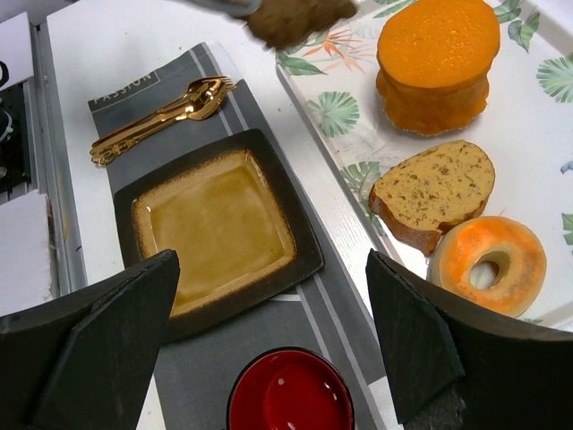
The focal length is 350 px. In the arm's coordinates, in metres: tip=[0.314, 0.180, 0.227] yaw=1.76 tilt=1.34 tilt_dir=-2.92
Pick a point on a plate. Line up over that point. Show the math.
Plate: at (221, 205)
Where the gripper would land: (315, 330)
Gap right in the picture ≈ -0.102 m
Gap up in the picture ≈ 0.139 m
Picture right, in the arm's axes = (cos(yaw), sin(yaw)) = (cos(1.76), sin(1.76)) = (-0.188, 0.982)
Picture up, in the arm's axes = (-sin(yaw), cos(yaw)) = (-0.982, -0.188)
Move = gap right × picture right + gap up × picture up = -0.102 × (-0.188, 0.982) + 0.139 × (-0.982, -0.188) = (-0.117, -0.126) m
New position = tip + move = (0.314, 0.180) + (-0.117, -0.126) = (0.197, 0.054) m
Distance to move = √((-0.117)² + (-0.126)²) = 0.172 m
Lined up before moving (within 0.02 m)? 0.172 ≥ 0.02, so no
